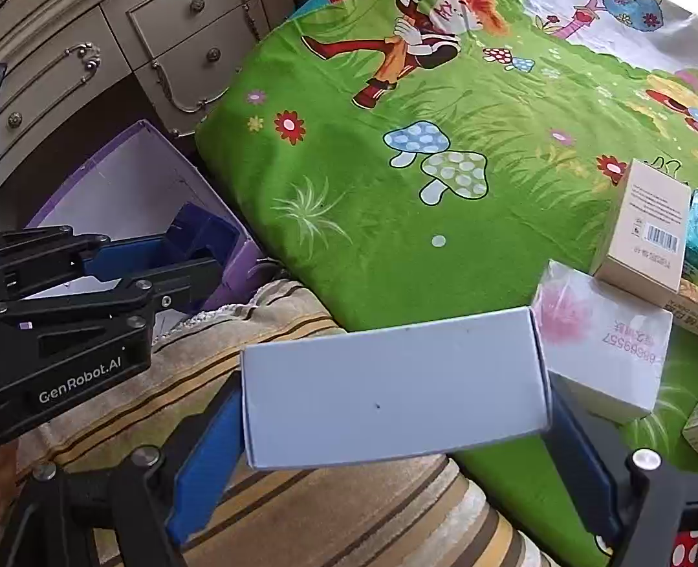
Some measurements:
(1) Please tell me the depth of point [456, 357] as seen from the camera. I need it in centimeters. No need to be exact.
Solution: Approximately 10cm.
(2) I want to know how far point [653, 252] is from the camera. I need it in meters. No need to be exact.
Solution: Approximately 0.18m.
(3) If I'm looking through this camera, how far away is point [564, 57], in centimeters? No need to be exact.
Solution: Approximately 36cm.
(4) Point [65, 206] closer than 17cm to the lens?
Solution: No.
